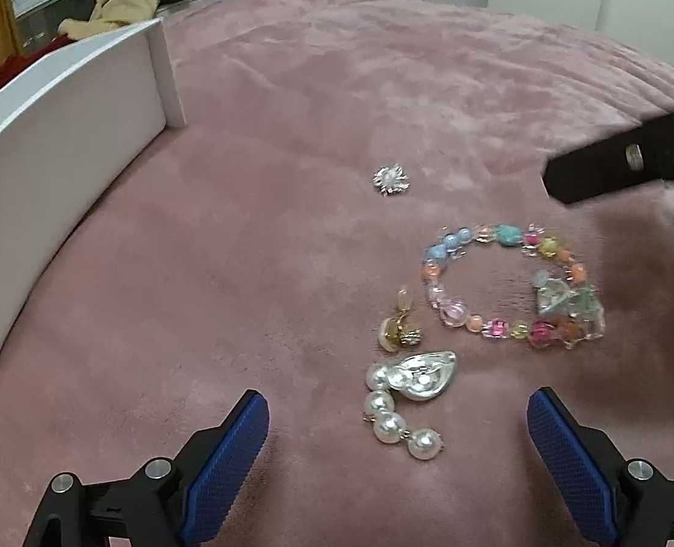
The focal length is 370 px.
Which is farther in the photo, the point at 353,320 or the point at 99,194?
the point at 99,194

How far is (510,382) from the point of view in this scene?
12.8 centimetres

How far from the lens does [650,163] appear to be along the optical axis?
2.88 inches

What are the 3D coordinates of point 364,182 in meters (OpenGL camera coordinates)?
(0.015, 0.053, -0.211)

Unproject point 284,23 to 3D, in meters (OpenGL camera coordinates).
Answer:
(-0.093, 0.376, -0.468)

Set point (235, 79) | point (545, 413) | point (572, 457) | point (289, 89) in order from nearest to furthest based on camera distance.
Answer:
point (572, 457), point (545, 413), point (289, 89), point (235, 79)

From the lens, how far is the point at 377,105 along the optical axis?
272 mm

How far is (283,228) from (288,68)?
0.800 ft

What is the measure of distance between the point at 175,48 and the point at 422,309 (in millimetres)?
491

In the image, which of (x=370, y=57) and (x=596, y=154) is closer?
(x=596, y=154)

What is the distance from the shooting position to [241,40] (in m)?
0.416

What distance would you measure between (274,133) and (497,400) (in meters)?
0.223

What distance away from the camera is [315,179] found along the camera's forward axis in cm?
21.5

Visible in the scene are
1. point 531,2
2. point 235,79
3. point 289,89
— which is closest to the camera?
point 289,89

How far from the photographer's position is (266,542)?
105 mm

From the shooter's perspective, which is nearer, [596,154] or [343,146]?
[596,154]

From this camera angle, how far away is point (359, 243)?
0.596 ft

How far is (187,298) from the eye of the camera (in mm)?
169

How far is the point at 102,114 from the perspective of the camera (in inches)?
8.20

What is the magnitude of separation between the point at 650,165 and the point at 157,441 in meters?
0.199

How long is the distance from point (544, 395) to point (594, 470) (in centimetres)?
3.7

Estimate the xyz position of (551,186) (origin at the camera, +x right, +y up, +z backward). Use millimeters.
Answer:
(74, 32, -112)

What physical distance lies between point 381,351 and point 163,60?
27.3 cm
